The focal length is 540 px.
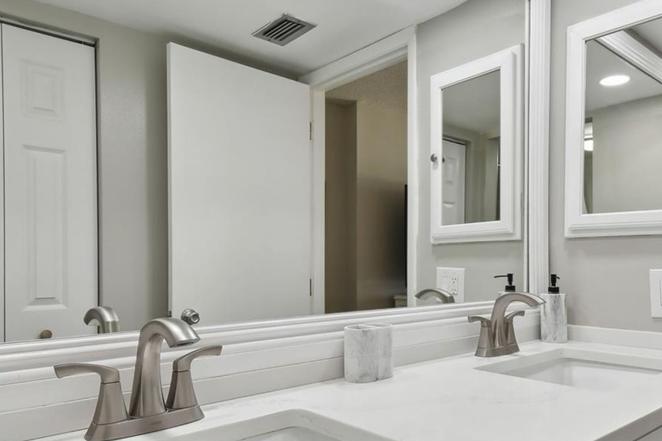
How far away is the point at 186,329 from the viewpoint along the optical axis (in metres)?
0.74

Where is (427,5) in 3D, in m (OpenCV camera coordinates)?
(0.26, -0.57, 1.44)

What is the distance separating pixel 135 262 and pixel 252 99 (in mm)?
396

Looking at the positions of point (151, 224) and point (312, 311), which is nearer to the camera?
point (151, 224)

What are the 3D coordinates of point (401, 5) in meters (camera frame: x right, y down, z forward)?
(0.19, -0.54, 1.39)

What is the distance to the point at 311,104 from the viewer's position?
3.80ft

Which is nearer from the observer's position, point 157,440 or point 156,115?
point 157,440

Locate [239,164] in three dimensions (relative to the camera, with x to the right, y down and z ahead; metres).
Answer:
(-0.17, -0.11, 1.07)

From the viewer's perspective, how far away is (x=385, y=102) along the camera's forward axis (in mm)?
1350

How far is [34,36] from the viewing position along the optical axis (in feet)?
2.72

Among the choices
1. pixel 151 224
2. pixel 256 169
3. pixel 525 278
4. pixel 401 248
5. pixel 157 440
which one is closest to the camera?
pixel 157 440

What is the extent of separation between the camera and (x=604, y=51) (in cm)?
156

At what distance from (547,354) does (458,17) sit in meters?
0.97

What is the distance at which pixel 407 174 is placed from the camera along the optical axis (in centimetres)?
139

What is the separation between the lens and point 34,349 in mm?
788

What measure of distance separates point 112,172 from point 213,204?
19cm

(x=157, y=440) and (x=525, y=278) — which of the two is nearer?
(x=157, y=440)

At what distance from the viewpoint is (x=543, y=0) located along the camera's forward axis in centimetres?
168

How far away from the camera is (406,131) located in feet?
4.57

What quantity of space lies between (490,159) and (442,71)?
0.31 m

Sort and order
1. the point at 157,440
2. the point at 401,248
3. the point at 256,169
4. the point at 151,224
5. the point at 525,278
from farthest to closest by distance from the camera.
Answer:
the point at 525,278 → the point at 401,248 → the point at 256,169 → the point at 151,224 → the point at 157,440

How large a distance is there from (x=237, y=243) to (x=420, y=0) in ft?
2.75

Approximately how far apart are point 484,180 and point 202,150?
0.90 m
